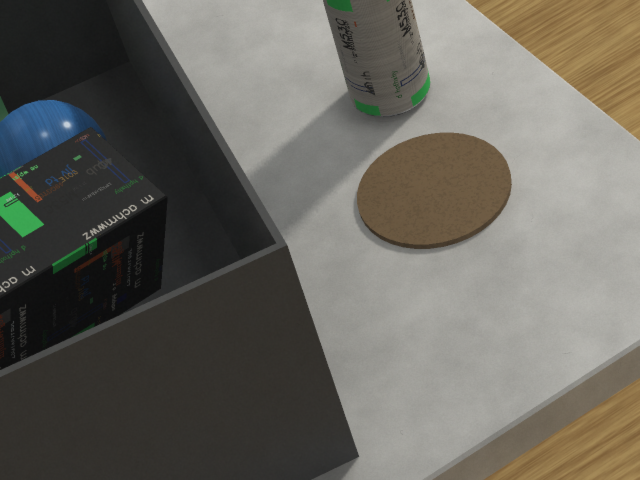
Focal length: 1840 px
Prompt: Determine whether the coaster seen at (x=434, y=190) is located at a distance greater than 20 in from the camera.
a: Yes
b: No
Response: a

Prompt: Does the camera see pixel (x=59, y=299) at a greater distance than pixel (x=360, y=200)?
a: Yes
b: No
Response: b

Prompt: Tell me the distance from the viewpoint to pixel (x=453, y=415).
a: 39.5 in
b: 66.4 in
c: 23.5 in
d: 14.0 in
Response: a

